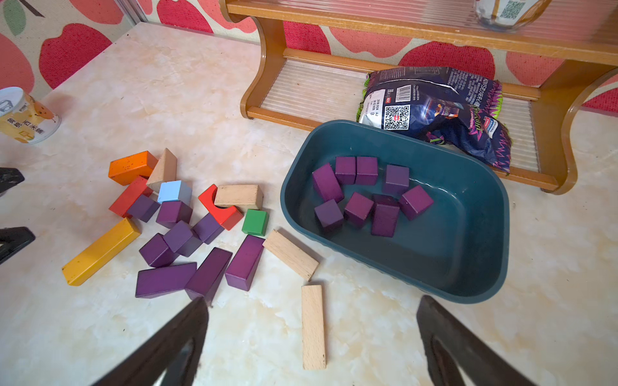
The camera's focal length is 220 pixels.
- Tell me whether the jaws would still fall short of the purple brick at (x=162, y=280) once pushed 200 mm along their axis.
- no
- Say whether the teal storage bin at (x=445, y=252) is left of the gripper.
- no
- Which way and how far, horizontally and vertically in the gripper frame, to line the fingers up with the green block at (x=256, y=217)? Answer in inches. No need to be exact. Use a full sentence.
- The in-plane displacement from the gripper axis to the green block at (x=256, y=217) amounts to 3 in to the left and 3 in down.
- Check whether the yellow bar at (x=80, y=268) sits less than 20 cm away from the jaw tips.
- no
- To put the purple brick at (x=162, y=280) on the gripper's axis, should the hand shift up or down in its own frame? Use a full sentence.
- In the tool frame, the vertical direction toward the purple brick at (x=162, y=280) is down.
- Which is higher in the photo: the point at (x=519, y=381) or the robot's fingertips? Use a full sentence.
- In the photo, the robot's fingertips appear higher than the point at (x=519, y=381).
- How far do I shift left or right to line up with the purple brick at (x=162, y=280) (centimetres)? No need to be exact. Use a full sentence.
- The left/right displacement of the purple brick at (x=162, y=280) relative to the tool tip is 19 cm to the left.
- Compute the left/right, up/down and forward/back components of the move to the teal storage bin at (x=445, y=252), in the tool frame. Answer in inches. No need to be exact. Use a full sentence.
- Using the gripper's own axes, the move from the fingertips to the teal storage bin at (x=445, y=252) is 7 in to the right, 4 in down and 6 in forward.
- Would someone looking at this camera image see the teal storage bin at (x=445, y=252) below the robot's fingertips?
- No.
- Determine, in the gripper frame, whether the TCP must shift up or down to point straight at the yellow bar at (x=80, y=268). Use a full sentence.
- To aim directly at the yellow bar at (x=80, y=268), the end effector must shift, in its own frame, down.
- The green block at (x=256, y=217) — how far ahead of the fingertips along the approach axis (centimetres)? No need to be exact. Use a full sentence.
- Along the tool axis, the green block at (x=256, y=217) sits beyond the tool tip by 19 cm.
